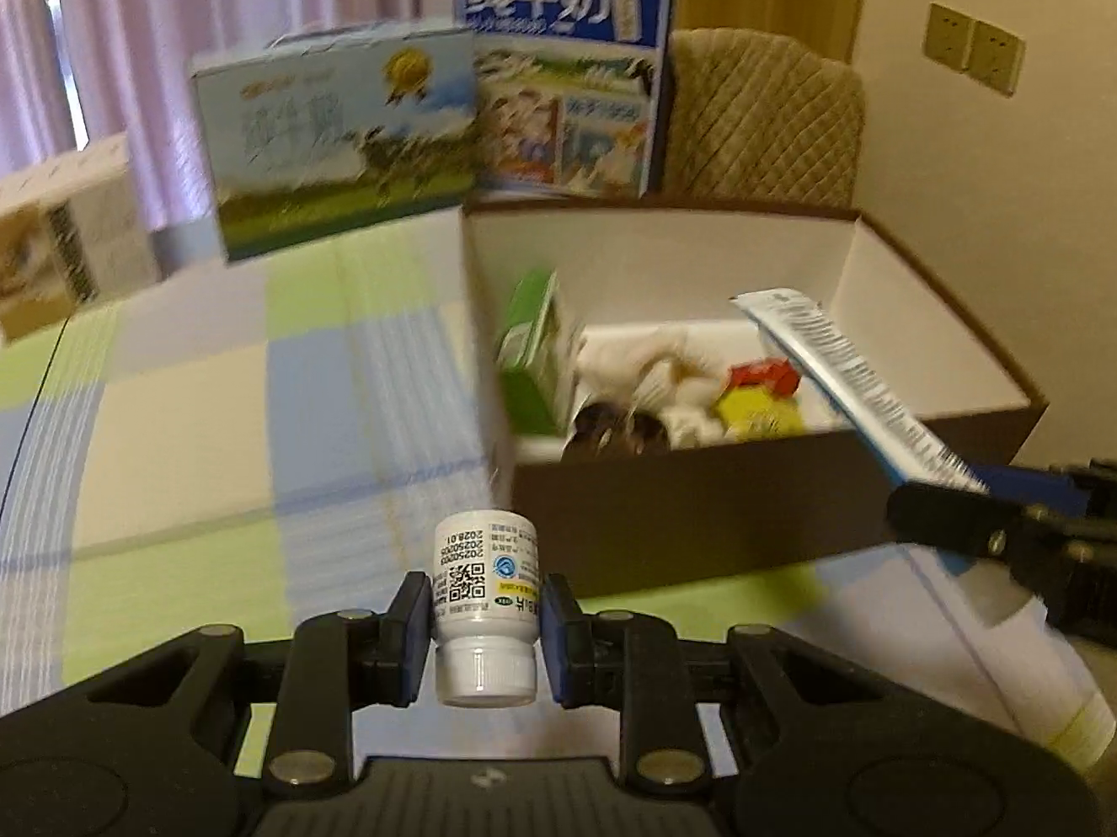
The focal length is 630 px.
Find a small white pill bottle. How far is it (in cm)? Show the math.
Position in the image: (484, 573)
Edge pixels: (486, 509), (486, 707)
Size in the image = 707 − 509 = 198 px
Physical size ≈ 4.8 cm
Depth = focal length × physical size ÷ size in the image = 630 × 4.8 ÷ 198 = 15.3 cm
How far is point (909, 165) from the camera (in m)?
0.754
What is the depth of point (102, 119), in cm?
114.4
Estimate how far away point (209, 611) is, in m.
0.323
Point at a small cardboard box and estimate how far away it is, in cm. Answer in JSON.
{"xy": [53, 238], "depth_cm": 46.1}
